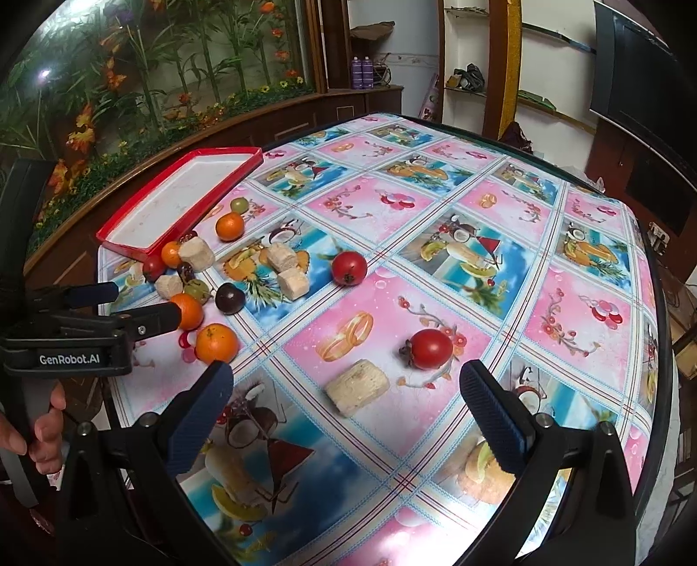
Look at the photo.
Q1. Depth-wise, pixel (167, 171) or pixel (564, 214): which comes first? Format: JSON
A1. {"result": "pixel (564, 214)"}

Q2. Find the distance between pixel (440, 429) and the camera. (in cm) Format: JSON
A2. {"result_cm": 15}

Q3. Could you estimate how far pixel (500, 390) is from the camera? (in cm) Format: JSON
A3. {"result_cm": 8}

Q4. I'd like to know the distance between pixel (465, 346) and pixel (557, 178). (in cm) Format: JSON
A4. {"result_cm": 49}

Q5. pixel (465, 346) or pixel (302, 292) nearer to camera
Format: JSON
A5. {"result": "pixel (465, 346)"}

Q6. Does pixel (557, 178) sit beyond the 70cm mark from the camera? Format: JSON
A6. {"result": false}

